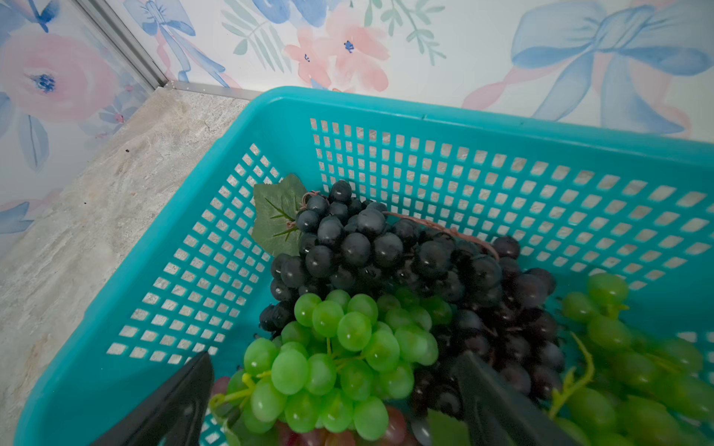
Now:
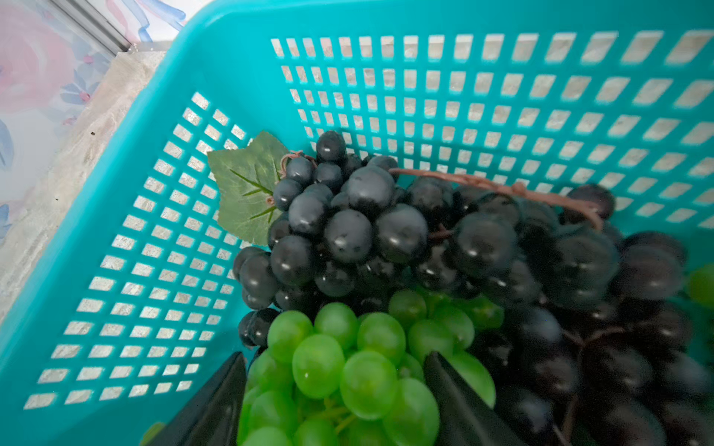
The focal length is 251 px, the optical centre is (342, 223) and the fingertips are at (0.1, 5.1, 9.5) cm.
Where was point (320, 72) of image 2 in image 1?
[340, 143]
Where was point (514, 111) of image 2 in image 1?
[459, 186]
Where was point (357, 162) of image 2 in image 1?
[358, 204]
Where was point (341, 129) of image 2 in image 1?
[348, 179]
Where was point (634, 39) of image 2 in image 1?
[514, 160]
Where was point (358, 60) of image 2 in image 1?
[367, 141]
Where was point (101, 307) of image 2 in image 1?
[167, 286]
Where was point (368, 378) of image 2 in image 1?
[355, 325]
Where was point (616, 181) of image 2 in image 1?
[521, 235]
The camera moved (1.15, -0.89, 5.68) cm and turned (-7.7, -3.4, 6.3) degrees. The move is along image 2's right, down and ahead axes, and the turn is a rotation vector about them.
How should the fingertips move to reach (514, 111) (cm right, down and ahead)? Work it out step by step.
Same point in image 1: (459, 186)
Lens distortion: small
Corrected for the turn = (459, 186) rotated by (7.7, 3.4, -6.3) degrees = (475, 134)
Disparity in x = 475 - 514 = -39 px
Pixels from centre = 475 - 342 = 133 px
Depth = (focal length · move right - pixels from centre · move ahead) / disparity = (251 · 1.15 - 133 · 5.68) / (-39) = (288.65 - 755.44) / (-39) = -466.79 / (-39) = 12.0 cm
Right of the camera ≈ 8.3 cm
Down from the camera ≈ -4.9 cm
From the fingertips = (right, down, depth) - fingertips = (8.3, -4.9, 12.0) - (0.1, 5.1, 9.5) = (8.2, -10.0, 2.5) cm
Between the fingers? no
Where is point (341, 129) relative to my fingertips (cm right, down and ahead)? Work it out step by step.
Same point in image 1: (348, 179)
Lens distortion: small, but non-square pixels can throw off triangulation
Depth ≈ 16.0 cm
Right of the camera ≈ -0.1 cm
Down from the camera ≈ -5.6 cm
From the fingertips = (right, down, depth) - fingertips = (-0.1, -5.6, 16.0) - (0.1, 5.1, 9.5) = (-0.2, -10.7, 6.5) cm
Between the fingers? no
